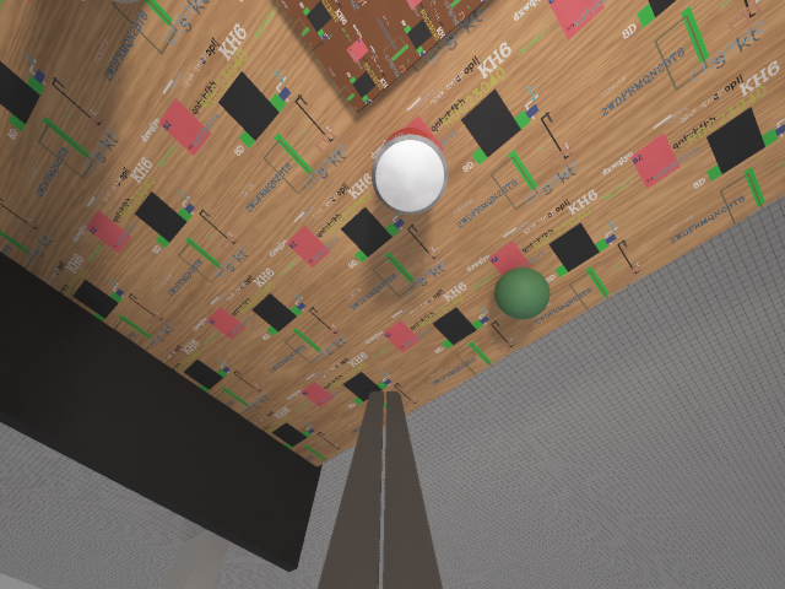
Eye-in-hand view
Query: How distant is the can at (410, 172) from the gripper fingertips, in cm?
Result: 21.6 centimeters
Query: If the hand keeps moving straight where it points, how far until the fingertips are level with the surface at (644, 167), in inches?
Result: 12.7 inches
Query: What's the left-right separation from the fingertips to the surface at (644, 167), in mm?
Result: 291 millimeters to the right
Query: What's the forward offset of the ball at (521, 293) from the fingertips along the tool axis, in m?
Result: 0.261 meters
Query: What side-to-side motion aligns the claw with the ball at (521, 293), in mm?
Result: 157 millimeters to the right
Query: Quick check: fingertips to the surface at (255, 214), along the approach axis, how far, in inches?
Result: 13.4 inches
